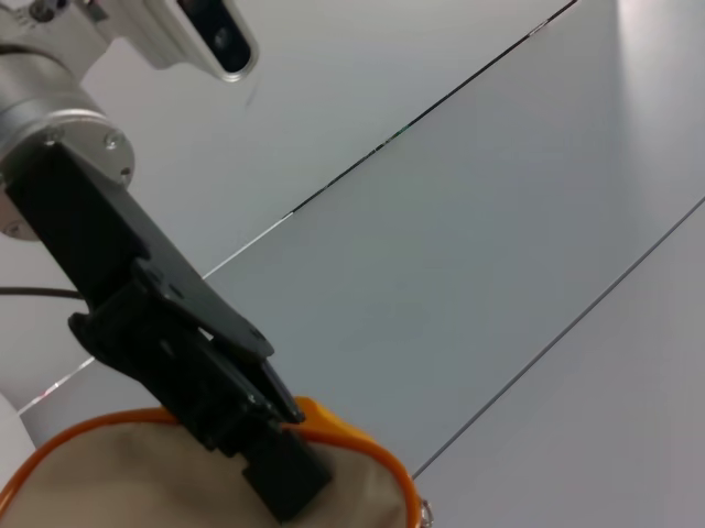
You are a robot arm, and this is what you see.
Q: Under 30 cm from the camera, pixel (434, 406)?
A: no
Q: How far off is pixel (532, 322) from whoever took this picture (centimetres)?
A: 64.3 cm
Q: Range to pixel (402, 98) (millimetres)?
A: 905 mm
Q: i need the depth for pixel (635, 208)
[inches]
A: 27.8 in
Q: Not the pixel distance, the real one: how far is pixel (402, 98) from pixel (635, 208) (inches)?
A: 13.7 in
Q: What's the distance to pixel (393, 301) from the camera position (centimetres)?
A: 72.0 cm
